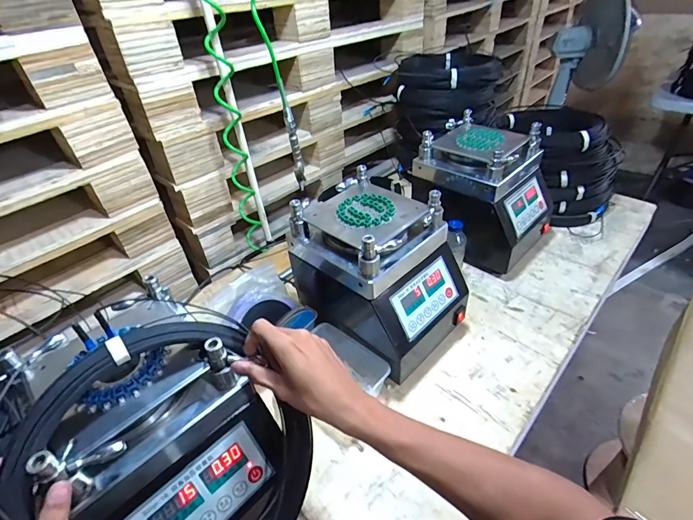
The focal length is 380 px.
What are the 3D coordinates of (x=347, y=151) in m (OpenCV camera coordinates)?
(0.006, -0.427, 1.482)

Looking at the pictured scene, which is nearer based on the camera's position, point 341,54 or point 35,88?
point 35,88

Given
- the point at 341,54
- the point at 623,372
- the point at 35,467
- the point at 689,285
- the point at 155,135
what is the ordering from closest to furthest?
the point at 35,467
the point at 155,135
the point at 341,54
the point at 623,372
the point at 689,285

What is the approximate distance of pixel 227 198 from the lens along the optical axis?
102.9 centimetres

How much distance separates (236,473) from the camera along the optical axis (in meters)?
0.467

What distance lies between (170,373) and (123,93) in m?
0.723

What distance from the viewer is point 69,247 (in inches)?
32.39

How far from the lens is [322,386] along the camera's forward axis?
386 mm

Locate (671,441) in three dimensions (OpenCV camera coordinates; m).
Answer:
(0.612, 0.342, 0.709)

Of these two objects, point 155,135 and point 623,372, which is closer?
point 155,135

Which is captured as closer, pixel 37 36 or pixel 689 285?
pixel 37 36

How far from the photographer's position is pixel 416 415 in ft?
2.176

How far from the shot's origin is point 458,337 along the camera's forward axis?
2.611ft

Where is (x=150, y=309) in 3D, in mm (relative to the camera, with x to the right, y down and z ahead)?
(-274, 69, 526)

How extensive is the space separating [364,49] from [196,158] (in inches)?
30.49

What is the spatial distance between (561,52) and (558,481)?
2.008 meters

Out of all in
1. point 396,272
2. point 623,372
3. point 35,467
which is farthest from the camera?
point 623,372

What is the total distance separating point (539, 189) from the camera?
91.5 centimetres

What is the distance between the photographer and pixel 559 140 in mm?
1092

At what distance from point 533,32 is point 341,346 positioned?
1.909m

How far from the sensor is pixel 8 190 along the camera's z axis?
70.9 cm

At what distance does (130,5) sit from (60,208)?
491mm

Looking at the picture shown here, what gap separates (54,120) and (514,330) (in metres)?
1.000
